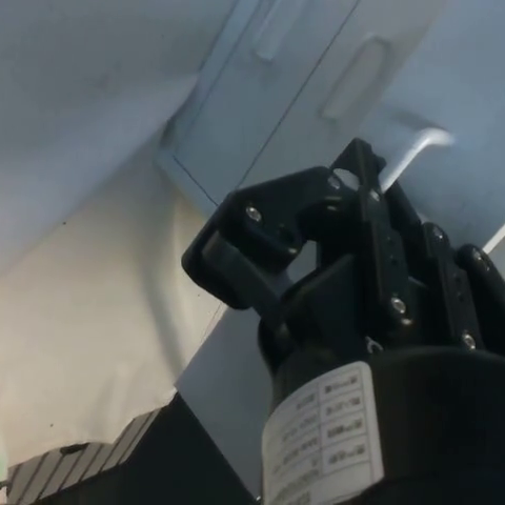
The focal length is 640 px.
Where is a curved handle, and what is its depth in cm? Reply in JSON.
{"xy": [281, 18], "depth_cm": 49.3}
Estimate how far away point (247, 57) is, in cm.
51.9
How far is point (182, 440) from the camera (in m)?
1.165
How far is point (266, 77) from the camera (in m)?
0.510
